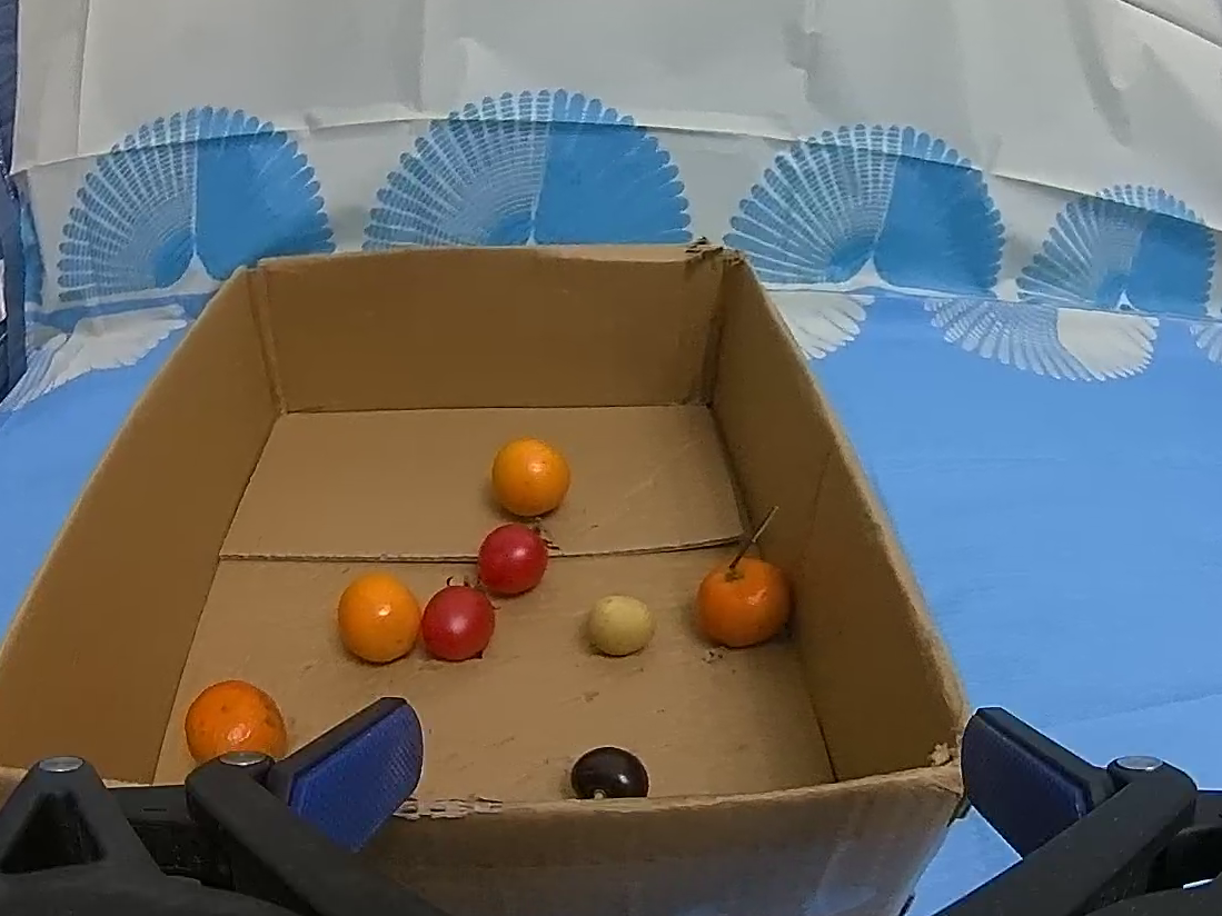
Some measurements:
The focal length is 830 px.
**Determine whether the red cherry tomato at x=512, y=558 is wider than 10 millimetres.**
Yes.

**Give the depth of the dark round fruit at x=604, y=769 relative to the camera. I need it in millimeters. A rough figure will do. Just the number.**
278

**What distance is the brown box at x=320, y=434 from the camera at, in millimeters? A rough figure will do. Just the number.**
461

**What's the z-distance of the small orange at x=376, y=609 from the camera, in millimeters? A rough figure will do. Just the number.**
327

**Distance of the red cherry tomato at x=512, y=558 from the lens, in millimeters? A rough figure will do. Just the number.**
362

